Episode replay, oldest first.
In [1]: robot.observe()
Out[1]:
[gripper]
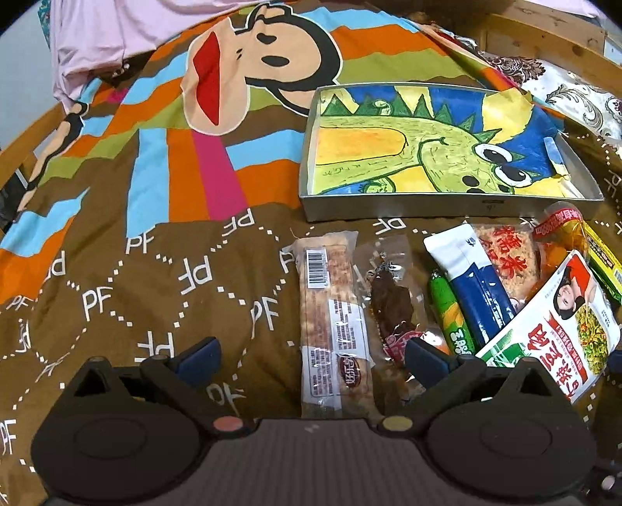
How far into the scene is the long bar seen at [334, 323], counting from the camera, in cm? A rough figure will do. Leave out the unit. 17
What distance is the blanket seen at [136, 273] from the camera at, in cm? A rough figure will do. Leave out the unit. 21
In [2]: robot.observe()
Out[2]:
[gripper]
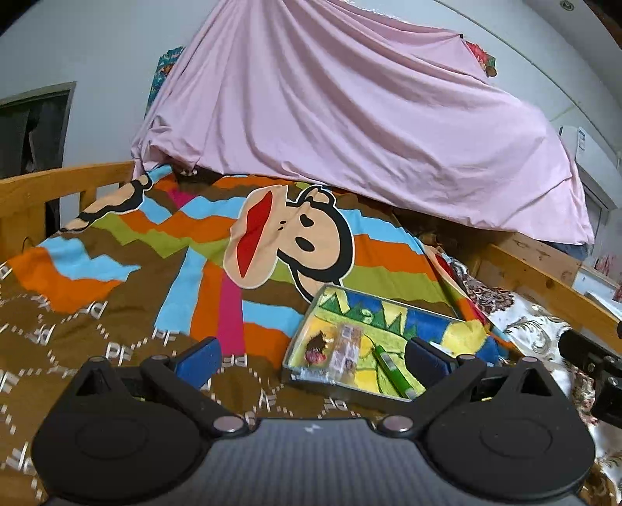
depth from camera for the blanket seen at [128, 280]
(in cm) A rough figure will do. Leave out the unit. 33
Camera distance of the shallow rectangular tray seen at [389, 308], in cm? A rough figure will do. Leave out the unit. 56
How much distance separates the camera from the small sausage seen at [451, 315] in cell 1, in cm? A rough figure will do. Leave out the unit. 18
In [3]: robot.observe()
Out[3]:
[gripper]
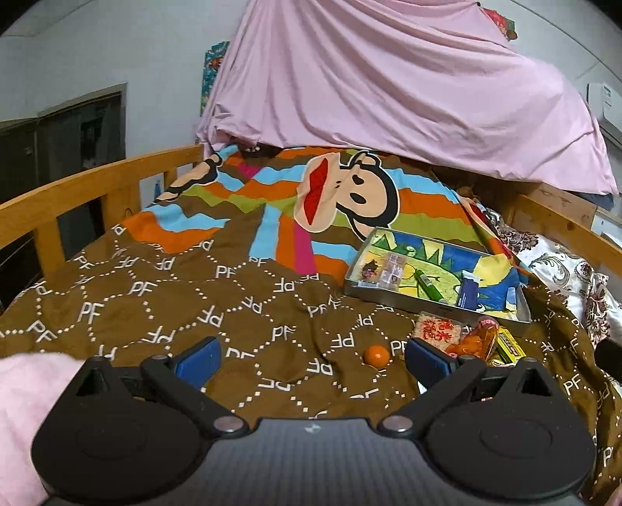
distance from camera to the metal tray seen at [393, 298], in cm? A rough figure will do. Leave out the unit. 48
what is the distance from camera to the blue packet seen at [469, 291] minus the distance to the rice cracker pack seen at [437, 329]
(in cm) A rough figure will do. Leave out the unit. 11
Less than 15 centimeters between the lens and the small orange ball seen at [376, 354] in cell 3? No.
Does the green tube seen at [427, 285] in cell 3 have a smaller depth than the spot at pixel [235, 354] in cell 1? No.
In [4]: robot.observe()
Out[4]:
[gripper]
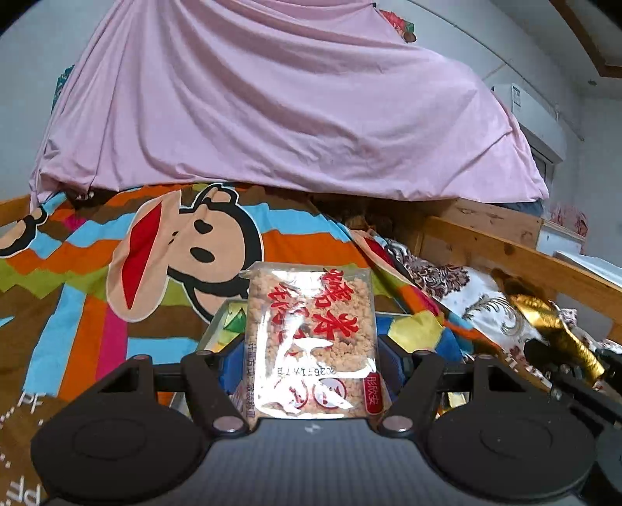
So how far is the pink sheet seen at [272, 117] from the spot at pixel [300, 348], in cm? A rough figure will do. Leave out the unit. 68
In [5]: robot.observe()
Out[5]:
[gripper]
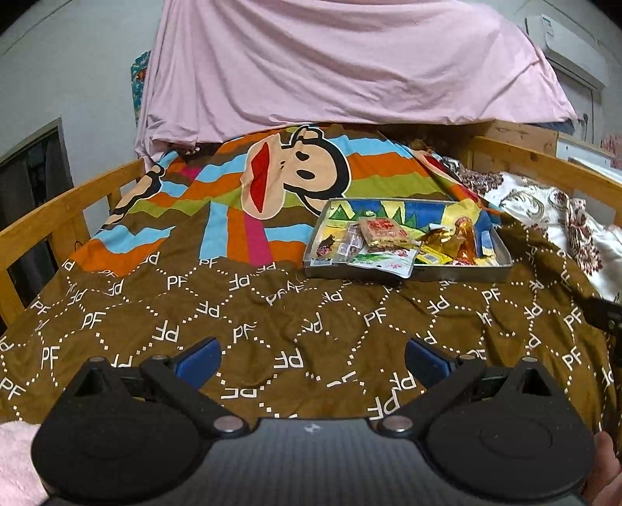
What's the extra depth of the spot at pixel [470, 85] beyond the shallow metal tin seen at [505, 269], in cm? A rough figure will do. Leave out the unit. 29
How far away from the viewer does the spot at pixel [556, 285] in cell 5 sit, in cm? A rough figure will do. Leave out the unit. 33
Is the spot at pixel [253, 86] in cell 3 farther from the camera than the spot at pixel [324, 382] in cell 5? Yes.
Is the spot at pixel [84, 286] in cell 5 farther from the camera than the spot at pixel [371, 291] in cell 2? No.
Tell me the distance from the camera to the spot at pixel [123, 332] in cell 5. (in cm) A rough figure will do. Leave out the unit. 27
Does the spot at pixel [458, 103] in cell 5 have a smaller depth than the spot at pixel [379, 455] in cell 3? No.
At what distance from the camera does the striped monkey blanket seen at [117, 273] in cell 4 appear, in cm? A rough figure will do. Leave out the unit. 39
